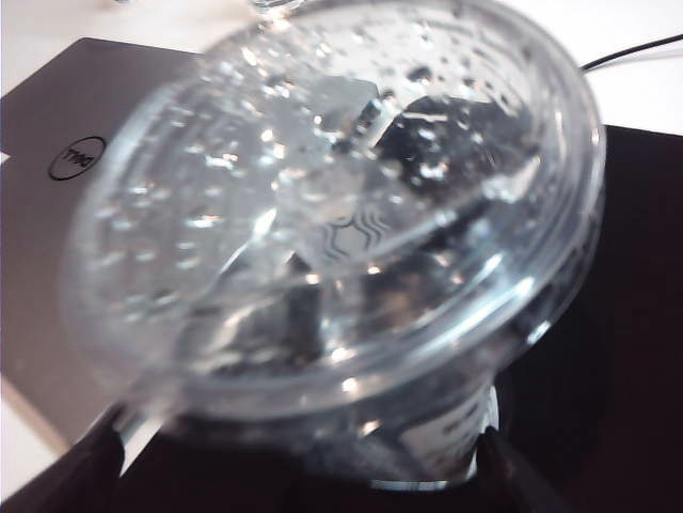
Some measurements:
[request] Could you estimate how much farther the point at x=28, y=124 is from the camera than the point at x=100, y=145?
[reply] About 50 mm further away.
[request] What distance separates the point at x=616, y=67 from the camera?
[reply] Close to 255 mm.
[request] From this vantage point, how far off is the point at x=204, y=486?
[reply] Somewhere near 177 mm.
[request] How much is the distance from the point at x=28, y=124 to the point at x=100, y=145?
[reply] It comes to 98 mm.
